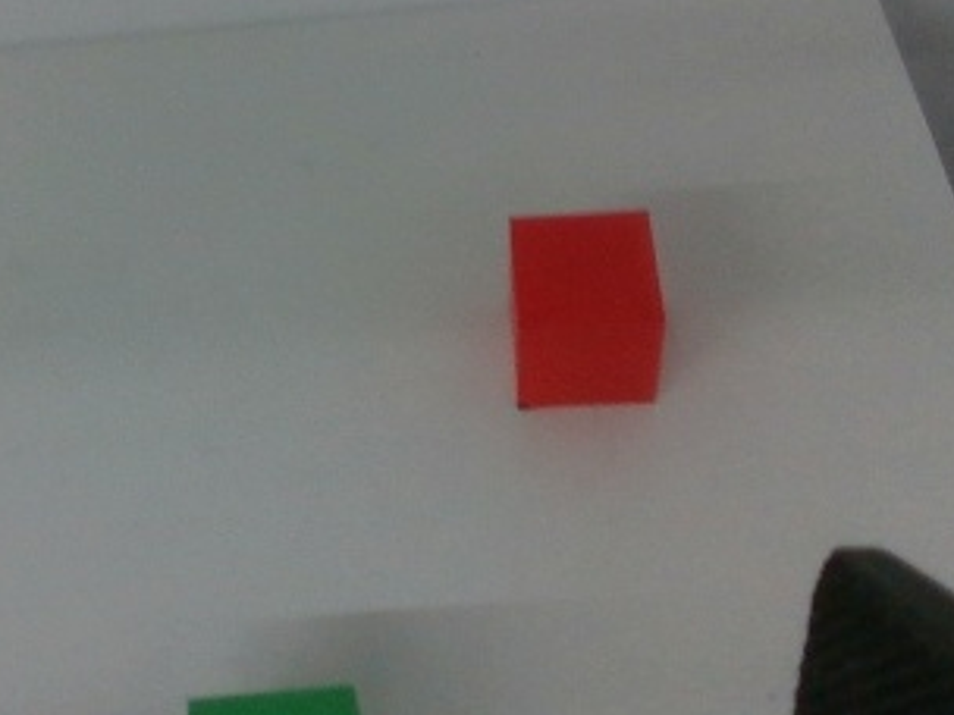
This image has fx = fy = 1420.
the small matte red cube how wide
4.9 centimetres
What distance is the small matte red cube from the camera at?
49.4 centimetres
